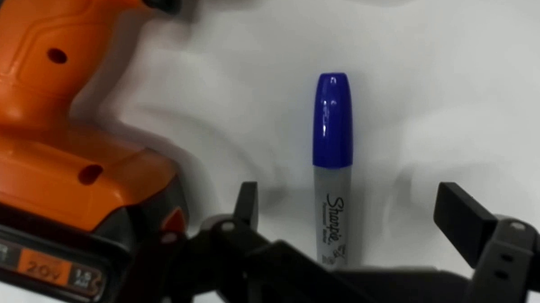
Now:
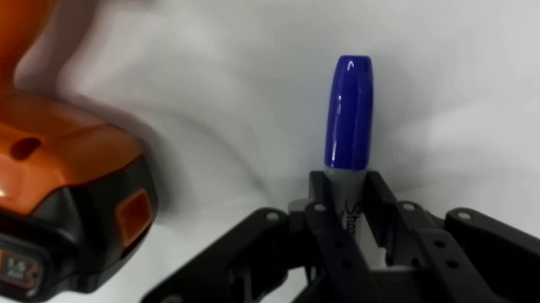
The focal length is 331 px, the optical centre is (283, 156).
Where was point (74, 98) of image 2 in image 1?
[113, 124]
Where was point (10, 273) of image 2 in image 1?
[77, 282]
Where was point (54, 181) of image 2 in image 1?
[114, 202]
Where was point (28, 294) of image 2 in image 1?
[92, 300]
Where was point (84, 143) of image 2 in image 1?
[134, 167]
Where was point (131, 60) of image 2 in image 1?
[166, 90]
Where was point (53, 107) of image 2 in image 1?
[101, 134]
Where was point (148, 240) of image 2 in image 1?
hidden
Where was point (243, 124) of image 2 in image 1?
[265, 146]
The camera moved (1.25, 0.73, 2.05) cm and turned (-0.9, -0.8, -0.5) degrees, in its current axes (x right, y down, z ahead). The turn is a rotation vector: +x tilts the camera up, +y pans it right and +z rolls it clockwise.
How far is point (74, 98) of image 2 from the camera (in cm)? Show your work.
Match in image 1: (113, 124)
Lens distortion: small
Corrected for the turn = (113, 124) rotated by (0.9, 0.8, 0.5) degrees = (119, 118)
Disparity in x = 119 - 74 = 45 px
Pixels from centre = 119 - 283 = -164 px
Depth = (focal length × move right - pixels from centre × move ahead) / disparity = (331 × 1.25 - (-164) × 2.05) / 45 = (413.75 - (-336.2)) / 45 = 749.95 / 45 = 16.7 cm
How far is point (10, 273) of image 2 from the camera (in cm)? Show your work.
Match in image 1: (77, 282)
Lens distortion: small
Corrected for the turn = (77, 282) rotated by (0.9, 0.8, 0.5) degrees = (83, 273)
Disparity in x = 83 - 10 = 73 px
Pixels from centre = 83 - 283 = -200 px
Depth = (focal length × move right - pixels from centre × move ahead) / disparity = (331 × 1.25 - (-200) × 2.05) / 73 = (413.75 - (-410)) / 73 = 823.75 / 73 = 11.3 cm
